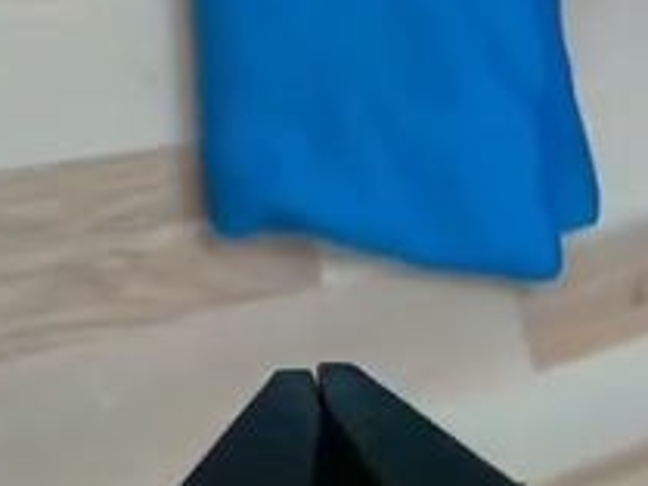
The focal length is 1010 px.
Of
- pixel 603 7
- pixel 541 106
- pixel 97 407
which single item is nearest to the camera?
pixel 97 407

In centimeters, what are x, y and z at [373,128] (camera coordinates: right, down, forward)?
(1.4, -3.4, 29.8)

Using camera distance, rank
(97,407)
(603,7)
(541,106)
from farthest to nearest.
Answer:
(603,7)
(541,106)
(97,407)

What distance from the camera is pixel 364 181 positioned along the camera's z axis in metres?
0.294

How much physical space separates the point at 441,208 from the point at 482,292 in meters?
0.039

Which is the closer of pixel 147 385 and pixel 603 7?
pixel 147 385

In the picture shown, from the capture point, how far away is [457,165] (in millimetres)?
318

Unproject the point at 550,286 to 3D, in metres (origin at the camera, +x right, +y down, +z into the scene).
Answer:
(0.076, 0.015, 0.353)

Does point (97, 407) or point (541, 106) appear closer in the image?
point (97, 407)

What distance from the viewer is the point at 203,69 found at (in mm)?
280

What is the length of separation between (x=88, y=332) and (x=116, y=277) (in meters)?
0.017

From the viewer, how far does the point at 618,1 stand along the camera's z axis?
394 mm

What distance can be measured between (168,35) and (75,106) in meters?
0.037

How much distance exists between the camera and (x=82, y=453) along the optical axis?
25.0cm

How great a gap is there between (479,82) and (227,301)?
4.45 inches

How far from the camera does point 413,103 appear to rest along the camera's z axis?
0.310 m

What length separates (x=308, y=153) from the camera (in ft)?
0.929

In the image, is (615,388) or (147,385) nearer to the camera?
(147,385)

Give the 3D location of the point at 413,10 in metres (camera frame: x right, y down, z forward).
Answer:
(0.027, -0.072, 0.315)

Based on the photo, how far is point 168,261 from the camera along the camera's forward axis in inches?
10.67

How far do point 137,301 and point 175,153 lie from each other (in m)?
0.043

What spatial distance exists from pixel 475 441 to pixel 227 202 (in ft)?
0.382

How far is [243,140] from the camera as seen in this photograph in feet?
0.901
